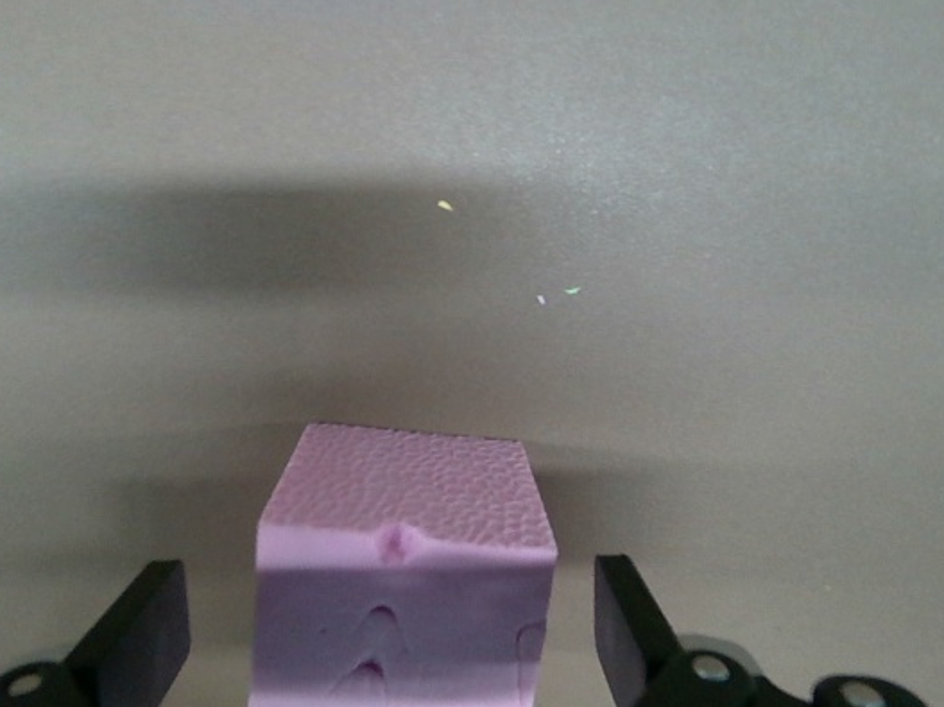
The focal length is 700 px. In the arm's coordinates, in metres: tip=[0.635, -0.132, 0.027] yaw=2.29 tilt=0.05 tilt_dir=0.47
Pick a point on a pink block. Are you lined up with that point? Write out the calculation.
Pink block: pixel (402, 589)
Going straight down, the gripper lands at: (391, 566)
Offset right in the image ≈ 0.003 m
Offset up in the image ≈ 0.007 m, ignoring height (the point only appears below the landing spot because of the viewpoint)
Image right, in the arm's axes = (cos(yaw), sin(yaw)) = (cos(2.29), sin(2.29)) = (-0.659, 0.752)
Image up, in the arm's axes = (-sin(yaw), cos(yaw)) = (-0.752, -0.659)
Move = offset right * image right + offset up * image up = 0.003 * (-0.659, 0.752) + 0.007 * (-0.752, -0.659) = (-0.007, -0.002) m
Target = tip + move = (0.635, -0.132) + (-0.007, -0.002) = (0.628, -0.134) m
Distance to move = sqrt((-0.007)^2 + (-0.002)^2) = 0.007 m
Lined up (within 0.02 m)? 0.007 < 0.02, so yes
